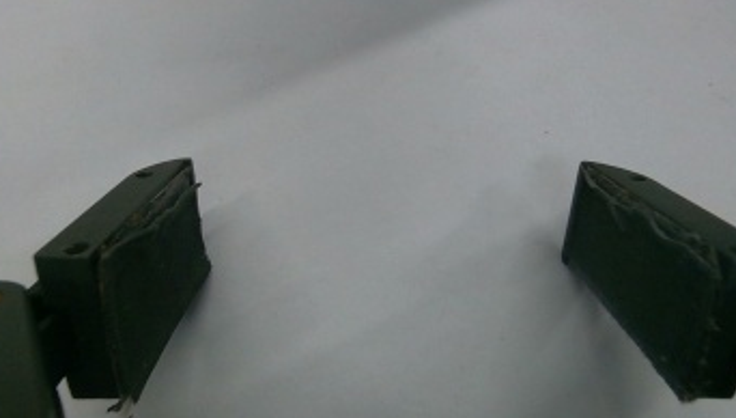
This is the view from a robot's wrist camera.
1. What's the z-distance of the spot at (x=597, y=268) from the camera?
The spot at (x=597, y=268) sits about 83 mm away.
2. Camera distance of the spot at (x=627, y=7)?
Its depth is about 137 mm.
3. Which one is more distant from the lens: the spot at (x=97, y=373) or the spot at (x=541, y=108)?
The spot at (x=541, y=108), it's more distant.
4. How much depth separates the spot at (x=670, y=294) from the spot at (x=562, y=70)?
It's 59 mm deeper.
